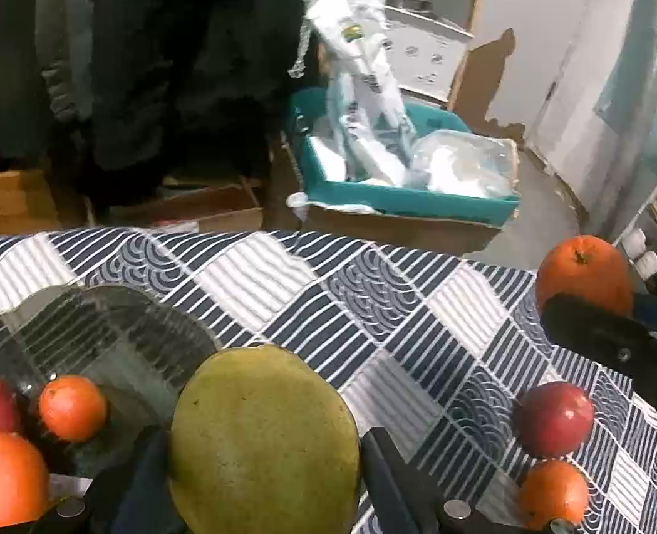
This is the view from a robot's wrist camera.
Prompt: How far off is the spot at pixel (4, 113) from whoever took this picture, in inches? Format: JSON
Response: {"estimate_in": 15.2}

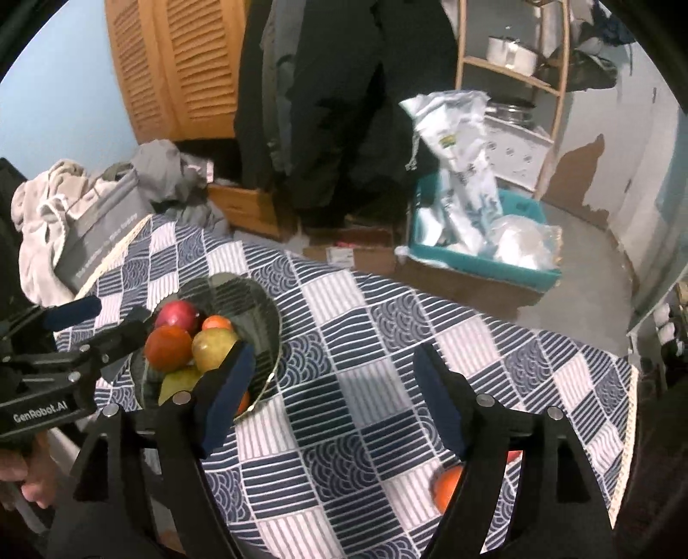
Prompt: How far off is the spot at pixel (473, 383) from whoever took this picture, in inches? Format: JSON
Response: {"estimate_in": 11.8}

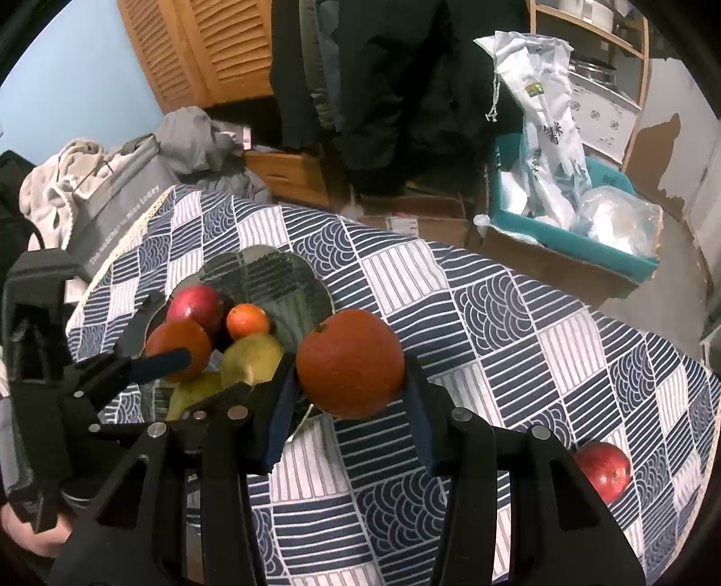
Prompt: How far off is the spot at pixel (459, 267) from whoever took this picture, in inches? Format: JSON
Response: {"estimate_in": 10.9}

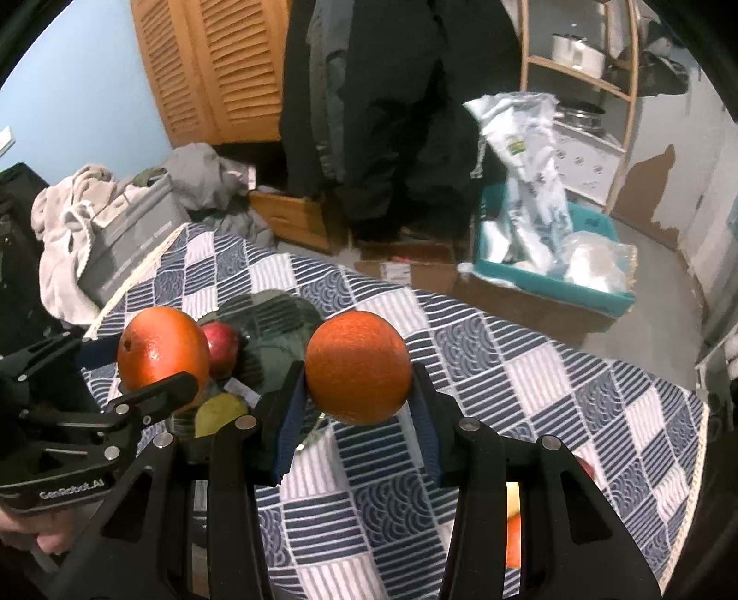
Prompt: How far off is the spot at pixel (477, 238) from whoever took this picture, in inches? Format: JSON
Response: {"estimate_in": 20.0}

